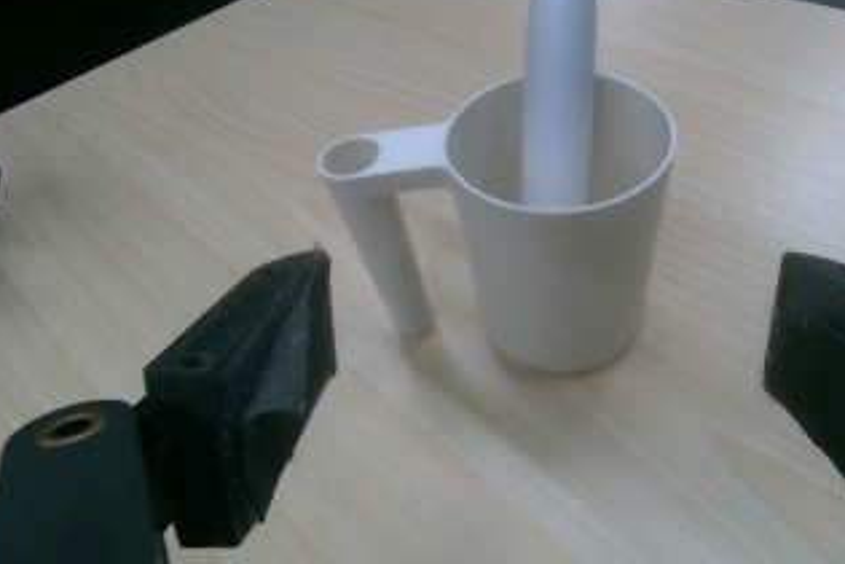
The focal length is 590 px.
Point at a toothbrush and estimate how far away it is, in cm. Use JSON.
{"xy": [559, 52], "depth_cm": 18.7}
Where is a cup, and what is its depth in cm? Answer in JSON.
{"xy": [567, 243], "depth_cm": 17.2}
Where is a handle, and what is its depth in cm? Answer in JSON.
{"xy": [376, 224], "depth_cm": 20.2}
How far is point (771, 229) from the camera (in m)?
0.279
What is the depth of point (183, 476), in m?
0.066
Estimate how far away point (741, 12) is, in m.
0.415
